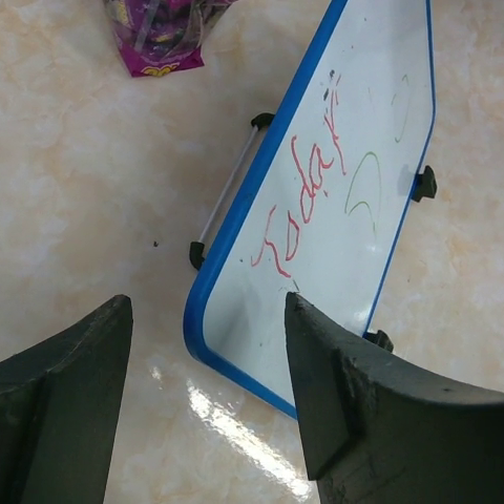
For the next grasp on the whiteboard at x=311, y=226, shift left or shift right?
right
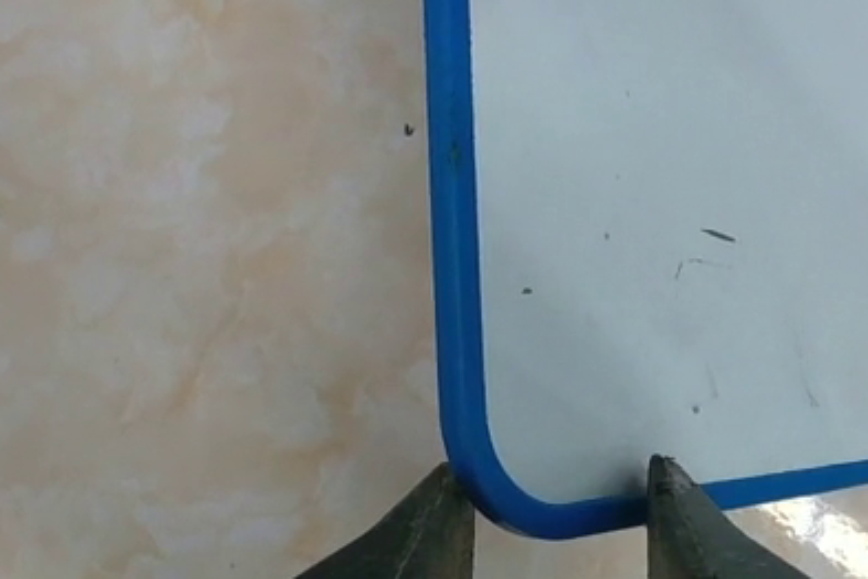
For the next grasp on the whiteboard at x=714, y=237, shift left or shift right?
right
